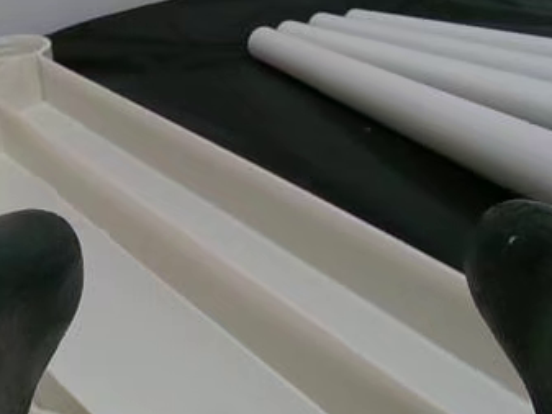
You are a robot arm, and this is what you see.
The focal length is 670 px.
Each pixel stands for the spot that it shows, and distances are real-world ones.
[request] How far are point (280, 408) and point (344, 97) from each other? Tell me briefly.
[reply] Roughly 27.0 cm.
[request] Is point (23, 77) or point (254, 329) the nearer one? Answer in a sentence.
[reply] The closer one is point (254, 329).
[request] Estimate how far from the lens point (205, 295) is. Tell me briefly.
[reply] Depth: 25.8 cm.
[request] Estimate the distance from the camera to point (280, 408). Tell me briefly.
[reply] Depth: 21.1 cm.
